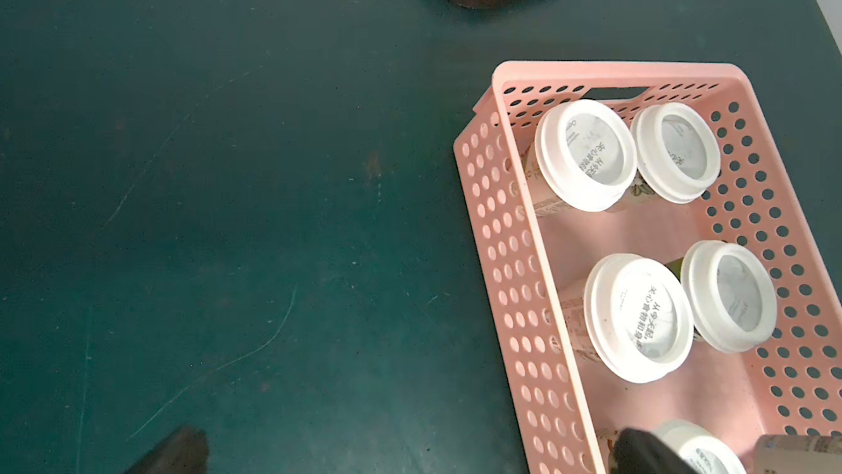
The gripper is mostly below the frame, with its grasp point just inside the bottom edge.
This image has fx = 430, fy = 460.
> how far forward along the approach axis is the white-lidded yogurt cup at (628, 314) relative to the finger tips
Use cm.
About 14.6 centimeters.
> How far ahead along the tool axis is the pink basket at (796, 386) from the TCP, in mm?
About 181 millimeters.
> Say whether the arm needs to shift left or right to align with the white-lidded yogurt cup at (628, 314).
Right.
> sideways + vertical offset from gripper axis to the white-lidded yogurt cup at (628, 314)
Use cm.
Right 13.3 centimeters, down 8.3 centimeters.
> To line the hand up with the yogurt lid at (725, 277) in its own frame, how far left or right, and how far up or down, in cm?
Right 21.4 centimeters, down 8.0 centimeters.
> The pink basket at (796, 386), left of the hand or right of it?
Right.
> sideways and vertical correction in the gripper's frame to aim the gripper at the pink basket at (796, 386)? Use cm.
Right 30.6 centimeters, down 17.9 centimeters.
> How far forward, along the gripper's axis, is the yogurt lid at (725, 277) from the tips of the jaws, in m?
About 0.179 meters.
